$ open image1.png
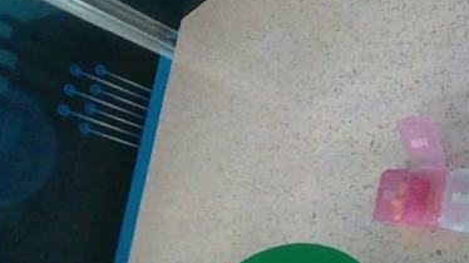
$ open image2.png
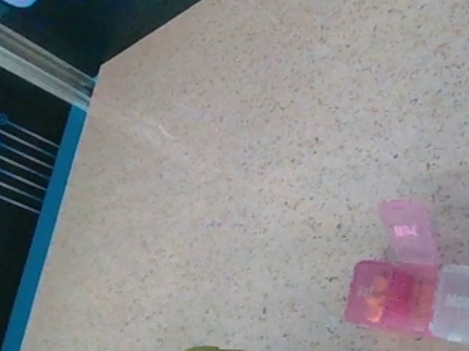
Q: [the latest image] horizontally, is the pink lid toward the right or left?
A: Right
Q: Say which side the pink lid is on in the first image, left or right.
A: Right
